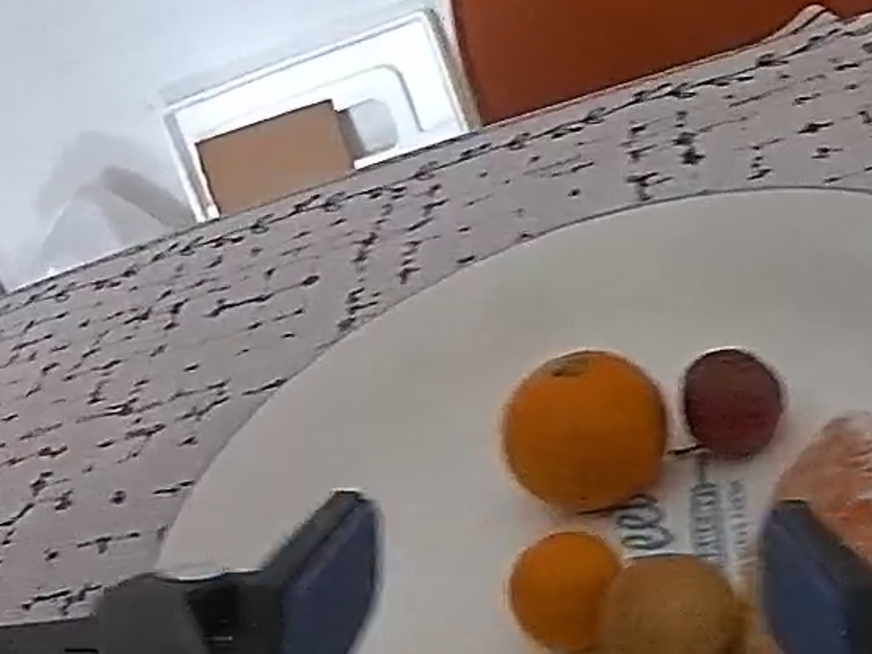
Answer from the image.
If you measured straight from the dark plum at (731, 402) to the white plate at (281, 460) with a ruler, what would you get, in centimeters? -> 11.3 centimeters
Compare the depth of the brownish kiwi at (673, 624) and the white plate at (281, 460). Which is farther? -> the white plate
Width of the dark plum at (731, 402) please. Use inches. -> 0.9 inches
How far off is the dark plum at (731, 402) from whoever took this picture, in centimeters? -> 26.1 centimeters
